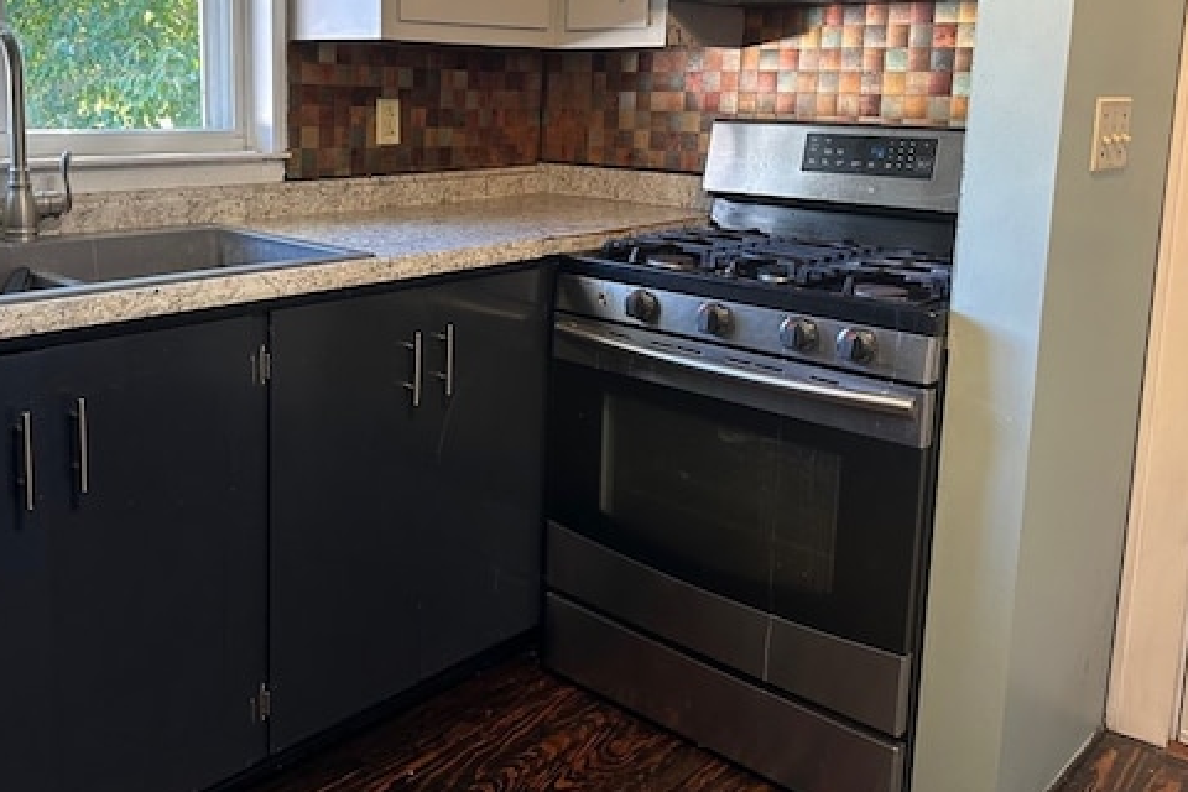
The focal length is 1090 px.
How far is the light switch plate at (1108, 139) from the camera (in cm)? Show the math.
Opposite edges: (1115, 96), (1108, 172)
Physical span ≈ 12.2 cm
Span in the image = √((1115 - 1108)² + (172 - 96)²) = 76 px
Depth = focal length · physical span / span in the image = 1090 · 12.2 / 76 = 175.0 cm
